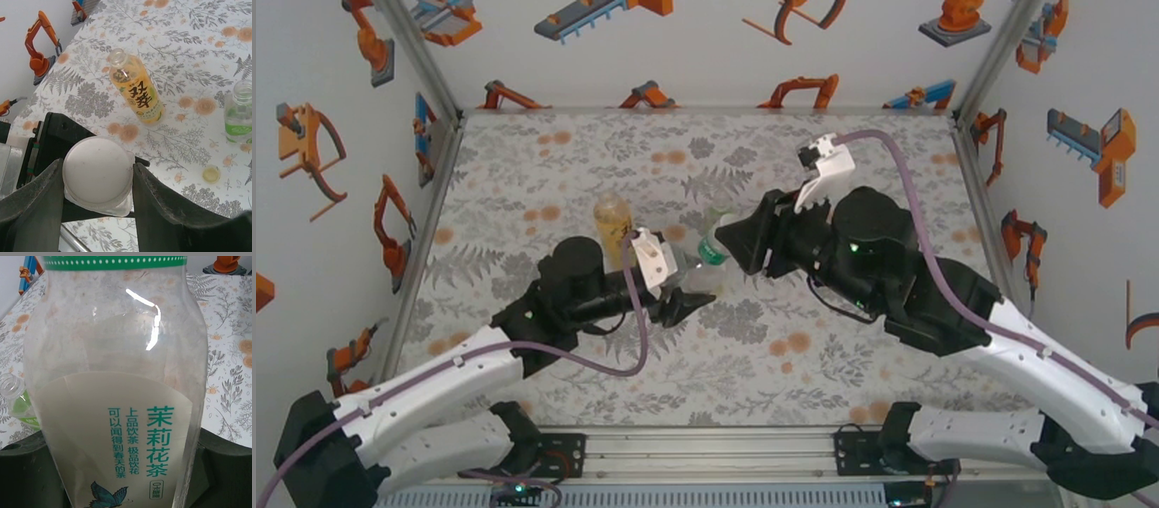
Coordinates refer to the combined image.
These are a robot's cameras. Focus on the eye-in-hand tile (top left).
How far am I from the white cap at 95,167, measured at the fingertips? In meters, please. Approx. 0.012 m.
